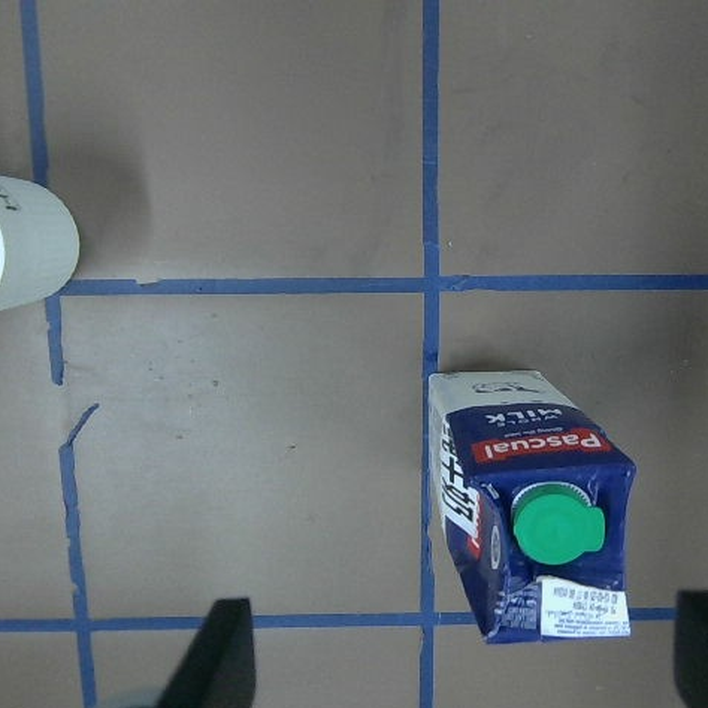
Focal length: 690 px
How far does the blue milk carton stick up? approx. 20.3 centimetres
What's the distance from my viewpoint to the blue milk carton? approx. 28.0 centimetres
